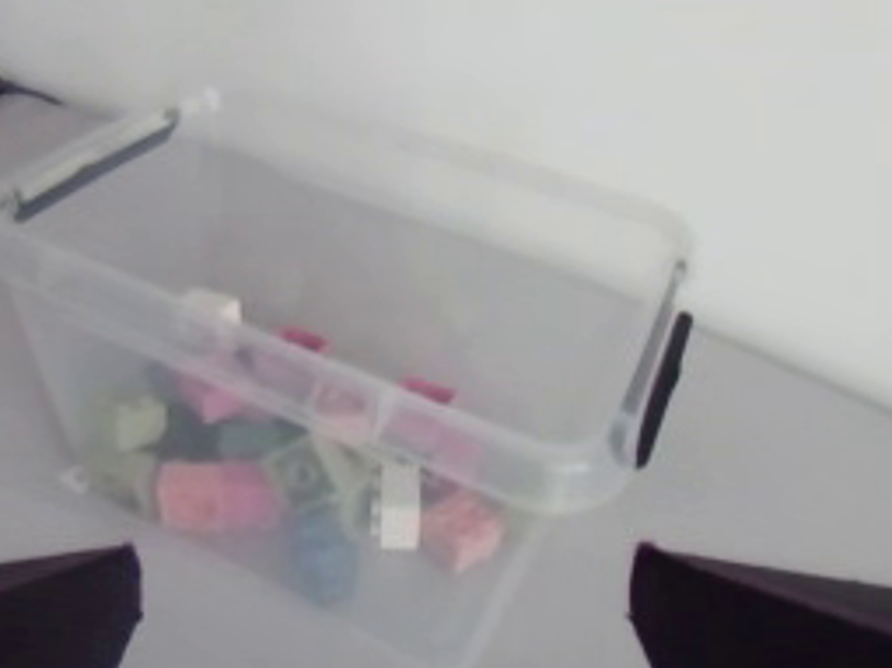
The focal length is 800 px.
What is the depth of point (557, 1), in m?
0.533
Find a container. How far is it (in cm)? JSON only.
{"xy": [344, 309], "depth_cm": 45.4}
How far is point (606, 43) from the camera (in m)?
0.532
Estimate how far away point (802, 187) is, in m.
0.512
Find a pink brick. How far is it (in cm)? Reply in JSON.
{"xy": [463, 526], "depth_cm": 26.6}
